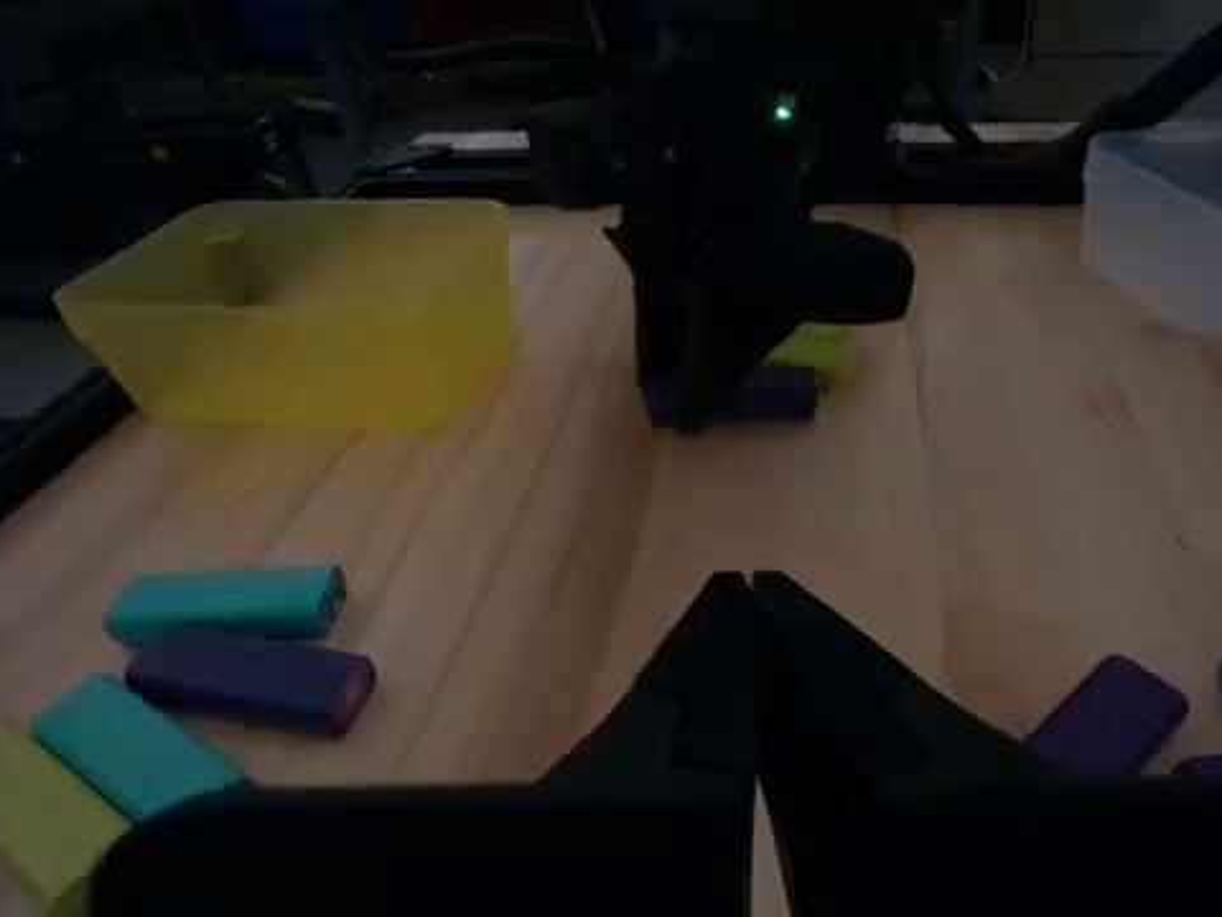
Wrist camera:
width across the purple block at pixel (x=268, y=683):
0.025 metres.
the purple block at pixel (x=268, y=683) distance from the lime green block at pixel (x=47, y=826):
0.063 metres.
